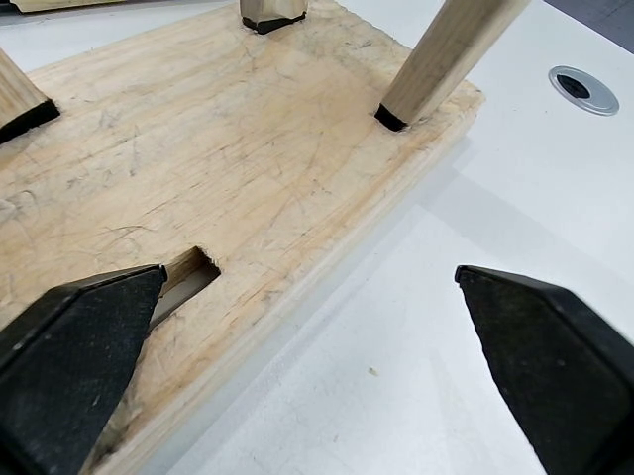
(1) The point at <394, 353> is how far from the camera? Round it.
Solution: It's roughly 12 centimetres from the lens.
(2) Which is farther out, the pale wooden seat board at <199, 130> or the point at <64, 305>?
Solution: The pale wooden seat board at <199, 130>, I'd say.
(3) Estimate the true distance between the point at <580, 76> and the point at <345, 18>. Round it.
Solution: Close to 20 centimetres.
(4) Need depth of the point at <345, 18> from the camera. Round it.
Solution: 20 centimetres, roughly.
